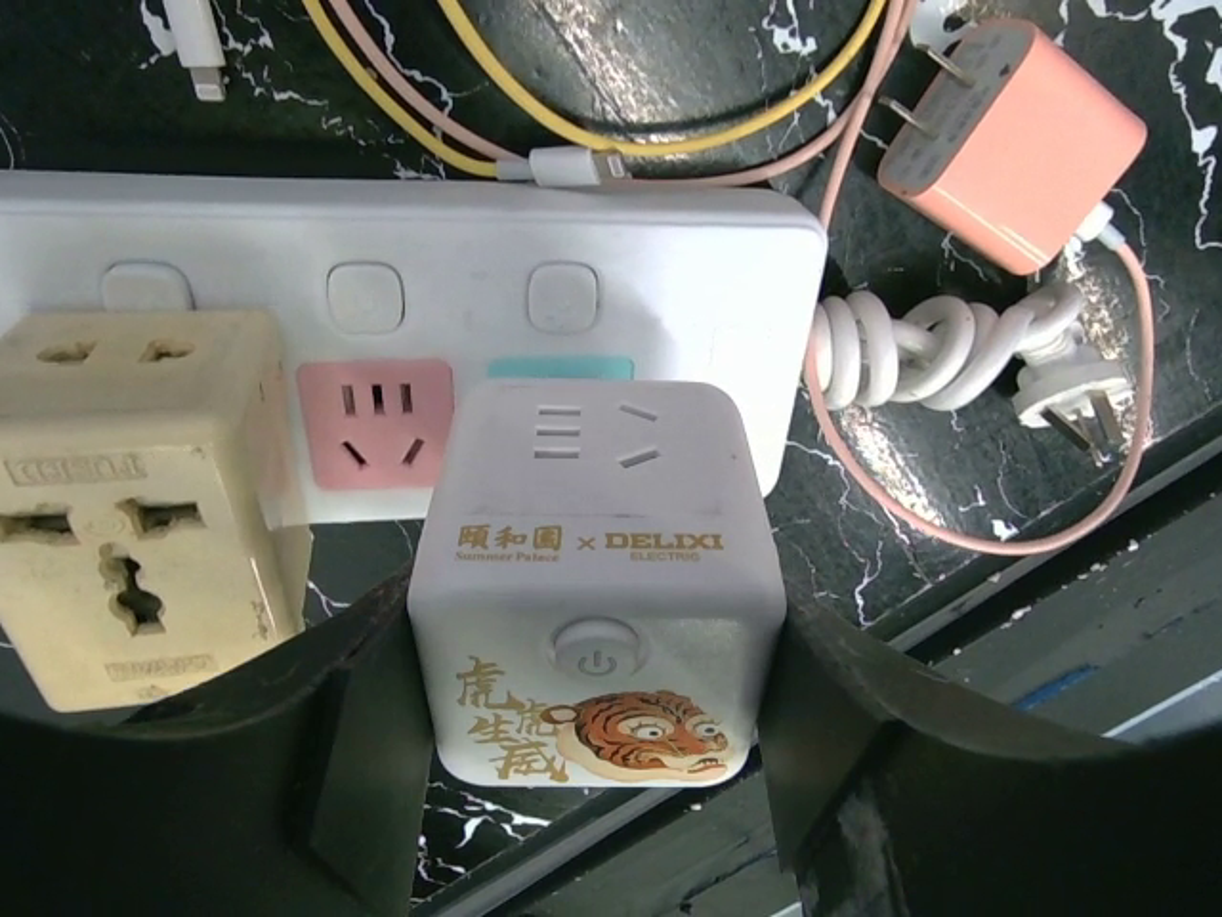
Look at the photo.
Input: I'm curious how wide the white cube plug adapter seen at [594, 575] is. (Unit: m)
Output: 0.052 meters
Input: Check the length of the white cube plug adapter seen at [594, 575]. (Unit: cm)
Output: 7.3 centimeters
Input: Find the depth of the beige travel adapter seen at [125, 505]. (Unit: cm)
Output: 12.1 centimeters
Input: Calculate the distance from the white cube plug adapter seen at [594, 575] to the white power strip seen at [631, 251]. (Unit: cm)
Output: 8.3 centimeters
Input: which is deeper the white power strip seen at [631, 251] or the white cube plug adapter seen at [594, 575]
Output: the white power strip
